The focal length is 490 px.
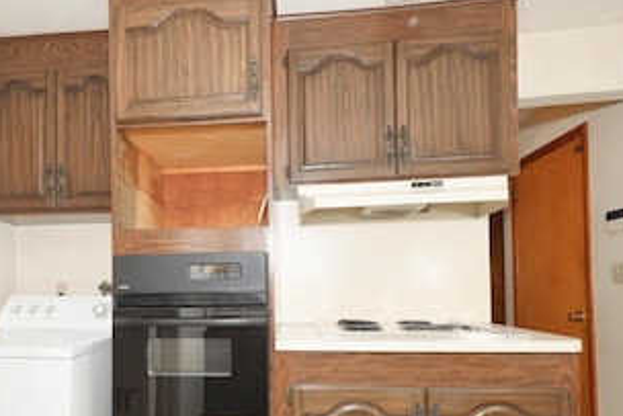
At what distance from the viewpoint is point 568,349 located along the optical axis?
1781 millimetres

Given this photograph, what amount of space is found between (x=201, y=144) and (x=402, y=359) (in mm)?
1278

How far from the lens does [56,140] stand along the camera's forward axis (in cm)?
233

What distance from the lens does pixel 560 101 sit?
2.80 metres

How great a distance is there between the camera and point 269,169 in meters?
2.09

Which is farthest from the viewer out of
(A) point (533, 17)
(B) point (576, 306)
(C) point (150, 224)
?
(B) point (576, 306)

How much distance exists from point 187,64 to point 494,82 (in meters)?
1.31

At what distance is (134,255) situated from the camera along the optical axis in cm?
187

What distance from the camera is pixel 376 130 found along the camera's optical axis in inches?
90.9

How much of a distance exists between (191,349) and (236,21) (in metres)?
1.30

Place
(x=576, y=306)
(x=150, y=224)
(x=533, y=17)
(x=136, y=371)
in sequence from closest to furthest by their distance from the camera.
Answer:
(x=136, y=371), (x=150, y=224), (x=533, y=17), (x=576, y=306)

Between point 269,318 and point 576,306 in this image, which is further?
point 576,306

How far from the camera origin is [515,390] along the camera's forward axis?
1.76 meters

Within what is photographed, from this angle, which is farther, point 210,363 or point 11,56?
point 11,56

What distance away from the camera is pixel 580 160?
11.1 feet

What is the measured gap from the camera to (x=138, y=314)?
182cm

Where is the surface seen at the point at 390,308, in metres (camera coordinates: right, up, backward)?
(0.39, -0.55, -2.56)

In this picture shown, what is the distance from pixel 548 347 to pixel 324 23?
1667mm

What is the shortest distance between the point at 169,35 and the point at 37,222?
1.28m

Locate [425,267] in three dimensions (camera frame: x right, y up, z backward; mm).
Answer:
(568, -333, -2600)

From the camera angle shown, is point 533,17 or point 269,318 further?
point 533,17

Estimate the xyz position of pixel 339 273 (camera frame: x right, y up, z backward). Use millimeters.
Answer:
(127, -367, -2589)

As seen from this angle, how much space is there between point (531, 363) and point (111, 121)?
185 centimetres
